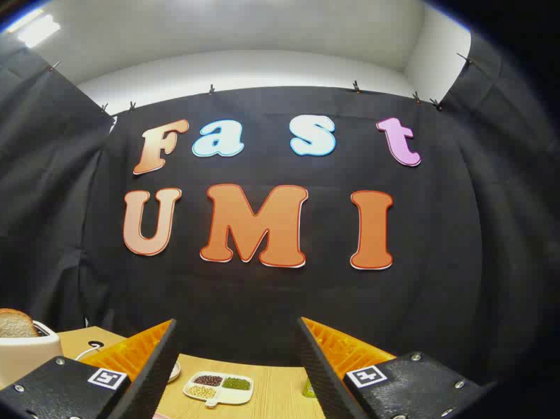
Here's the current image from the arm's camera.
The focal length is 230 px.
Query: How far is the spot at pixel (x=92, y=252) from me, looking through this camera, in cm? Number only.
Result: 87.5
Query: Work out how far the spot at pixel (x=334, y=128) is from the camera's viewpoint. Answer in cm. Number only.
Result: 95.4
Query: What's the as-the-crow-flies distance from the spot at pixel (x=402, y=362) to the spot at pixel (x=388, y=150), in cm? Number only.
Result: 98.9
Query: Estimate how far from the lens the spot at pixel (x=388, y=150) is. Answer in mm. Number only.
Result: 887
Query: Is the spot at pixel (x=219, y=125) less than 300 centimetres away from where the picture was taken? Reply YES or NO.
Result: YES
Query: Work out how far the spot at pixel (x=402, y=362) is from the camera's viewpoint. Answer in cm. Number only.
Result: 6.5
